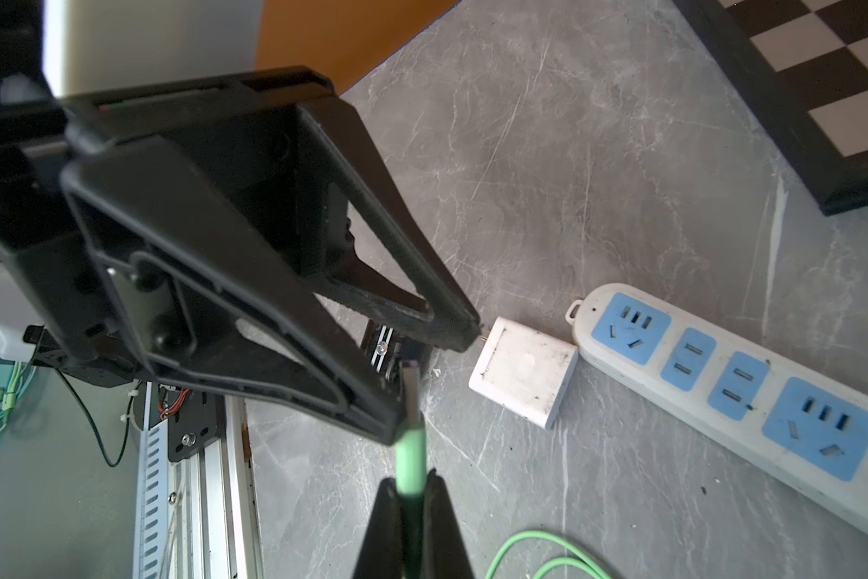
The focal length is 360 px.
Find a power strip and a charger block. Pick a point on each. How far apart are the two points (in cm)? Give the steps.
Power strip: pixel (647, 341), depth ≈ 22.1 cm
Charger block: pixel (524, 366), depth ≈ 24.3 cm
Difference in the image plane ≈ 7.1 cm
Depth difference = 24.3 − 22.1 = 2.2 cm
Straight-line distance = √(difference in the image plane² + depth difference²) = √(7.1² + 2.2²) = 7.4 cm
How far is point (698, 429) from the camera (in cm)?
21.1
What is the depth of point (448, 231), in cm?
34.7
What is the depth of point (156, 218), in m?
0.072
